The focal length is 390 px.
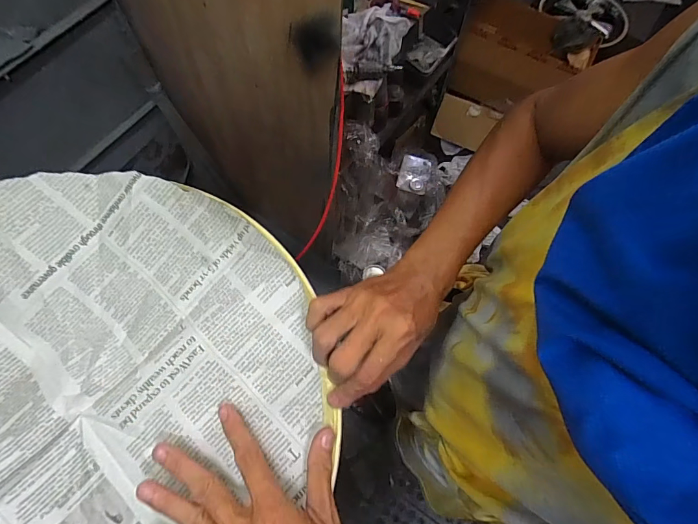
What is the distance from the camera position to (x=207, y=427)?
0.339 metres

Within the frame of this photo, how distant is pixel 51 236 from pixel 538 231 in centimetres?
45.3

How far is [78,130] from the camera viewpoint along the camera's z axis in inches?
39.49

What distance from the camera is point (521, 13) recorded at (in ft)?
4.396

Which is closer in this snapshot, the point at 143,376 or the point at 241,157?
the point at 143,376

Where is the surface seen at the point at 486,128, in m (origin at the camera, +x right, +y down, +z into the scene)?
(0.541, -0.523, 1.512)

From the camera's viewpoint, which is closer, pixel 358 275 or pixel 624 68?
pixel 624 68

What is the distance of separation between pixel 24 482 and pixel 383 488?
1120mm

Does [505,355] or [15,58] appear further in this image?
[15,58]

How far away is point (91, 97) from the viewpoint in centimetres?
97.7

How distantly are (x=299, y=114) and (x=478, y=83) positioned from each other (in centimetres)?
88.9

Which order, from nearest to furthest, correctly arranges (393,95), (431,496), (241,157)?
(431,496)
(241,157)
(393,95)

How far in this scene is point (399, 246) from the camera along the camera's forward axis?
1.346 m

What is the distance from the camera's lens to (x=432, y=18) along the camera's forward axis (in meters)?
1.167

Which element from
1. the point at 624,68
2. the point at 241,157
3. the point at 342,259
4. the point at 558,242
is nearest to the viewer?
the point at 558,242

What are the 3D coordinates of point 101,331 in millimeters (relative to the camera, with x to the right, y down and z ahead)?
(-247, 70, 385)

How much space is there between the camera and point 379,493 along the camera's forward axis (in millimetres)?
1224

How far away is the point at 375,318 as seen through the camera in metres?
0.301

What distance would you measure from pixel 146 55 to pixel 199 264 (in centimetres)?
91.9

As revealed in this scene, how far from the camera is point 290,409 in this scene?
342 millimetres

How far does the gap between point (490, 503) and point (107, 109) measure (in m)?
1.198

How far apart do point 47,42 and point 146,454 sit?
935 millimetres

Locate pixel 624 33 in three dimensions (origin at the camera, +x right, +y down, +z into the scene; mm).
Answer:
(1197, -994, 1674)
